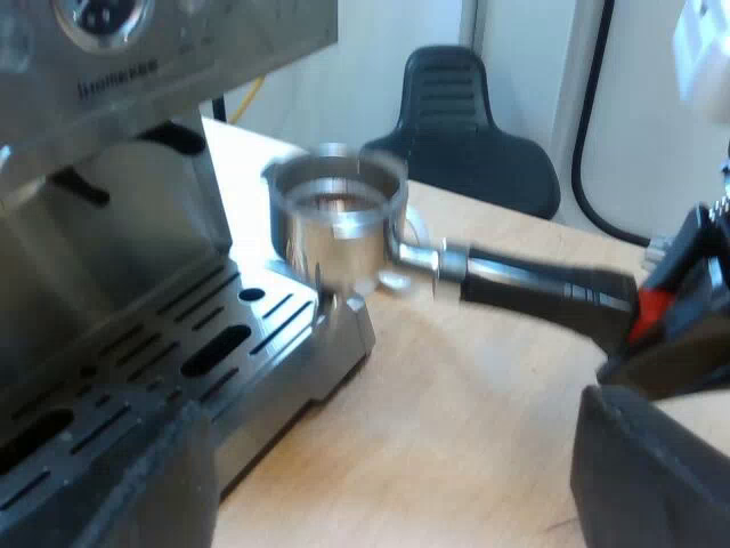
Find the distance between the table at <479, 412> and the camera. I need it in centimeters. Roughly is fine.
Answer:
I'd say 48 cm.
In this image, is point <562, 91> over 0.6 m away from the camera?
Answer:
yes
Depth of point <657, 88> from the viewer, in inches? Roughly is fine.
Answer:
Estimated at 50 in.
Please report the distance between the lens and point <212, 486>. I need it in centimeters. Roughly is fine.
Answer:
Looks like 12 cm.
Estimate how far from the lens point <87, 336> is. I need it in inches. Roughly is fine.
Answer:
It's roughly 17 in from the lens.
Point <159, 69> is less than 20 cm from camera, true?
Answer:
no
